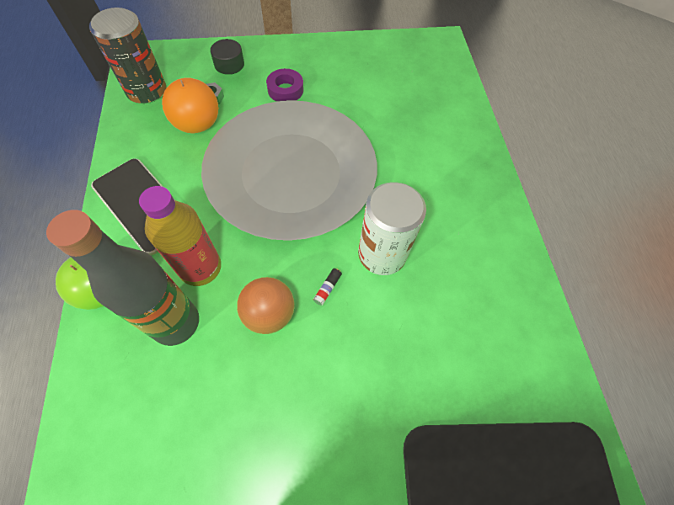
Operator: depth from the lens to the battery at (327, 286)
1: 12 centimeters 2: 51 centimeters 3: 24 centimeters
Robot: 2
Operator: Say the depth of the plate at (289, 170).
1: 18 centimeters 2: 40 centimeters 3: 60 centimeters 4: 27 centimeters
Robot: 3
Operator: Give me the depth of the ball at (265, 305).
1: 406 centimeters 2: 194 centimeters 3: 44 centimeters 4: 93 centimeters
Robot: 3
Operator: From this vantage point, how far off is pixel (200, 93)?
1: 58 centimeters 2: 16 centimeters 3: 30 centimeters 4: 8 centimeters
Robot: 1
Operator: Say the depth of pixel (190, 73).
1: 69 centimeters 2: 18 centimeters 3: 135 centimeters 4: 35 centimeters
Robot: 1
